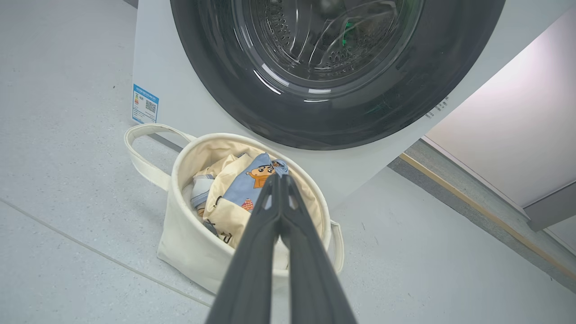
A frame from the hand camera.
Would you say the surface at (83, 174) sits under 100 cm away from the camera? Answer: Yes
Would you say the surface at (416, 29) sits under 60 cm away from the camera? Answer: Yes
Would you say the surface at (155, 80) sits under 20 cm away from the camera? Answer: No
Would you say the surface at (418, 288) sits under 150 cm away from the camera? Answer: Yes
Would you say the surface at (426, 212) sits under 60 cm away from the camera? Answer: No
